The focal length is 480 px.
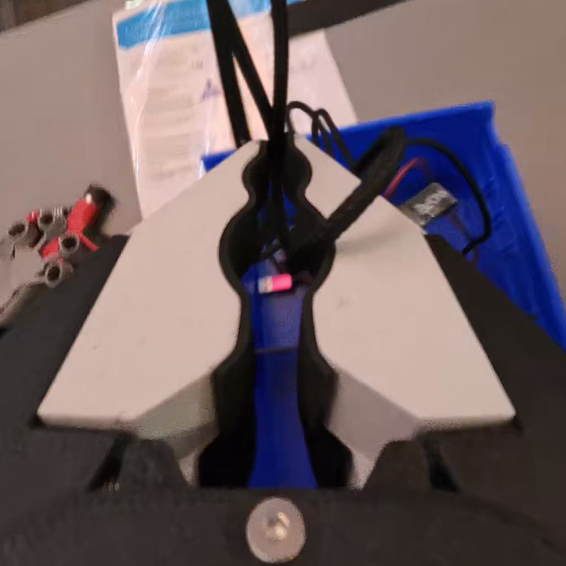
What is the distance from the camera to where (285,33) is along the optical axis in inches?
4.73

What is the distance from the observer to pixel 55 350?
0.246 ft

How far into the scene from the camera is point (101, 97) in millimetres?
510

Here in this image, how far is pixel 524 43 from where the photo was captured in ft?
1.38

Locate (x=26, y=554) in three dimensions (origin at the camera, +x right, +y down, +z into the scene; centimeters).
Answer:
(-2.5, 2.5, 5.3)

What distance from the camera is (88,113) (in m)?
0.51

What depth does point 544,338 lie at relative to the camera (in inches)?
3.04

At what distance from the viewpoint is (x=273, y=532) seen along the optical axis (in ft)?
0.19

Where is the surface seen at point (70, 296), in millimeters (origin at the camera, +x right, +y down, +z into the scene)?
(-36, 1, 83)

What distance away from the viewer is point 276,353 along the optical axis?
1.357ft

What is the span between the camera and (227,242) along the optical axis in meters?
0.09
